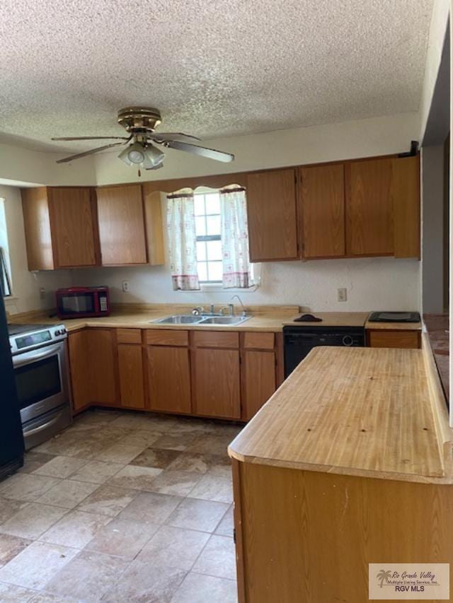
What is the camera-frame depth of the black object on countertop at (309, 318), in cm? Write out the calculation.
Edge pixels: (294, 319), (321, 320)
True size across the view ≈ 22.3 cm
Apparent size = √((321 - 294)² + (320 - 319)²) = 27 px
Focal length ≈ 450 px
Depth = focal length × true size / apparent size = 450 × 22.3 / 27 = 371.7 cm
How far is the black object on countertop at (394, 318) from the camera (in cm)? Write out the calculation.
Edge pixels: (368, 317), (420, 317)
True size across the view ≈ 39.6 cm
Apparent size = 420 - 368 = 52 px
Depth = focal length × true size / apparent size = 450 × 39.6 / 52 = 342.7 cm
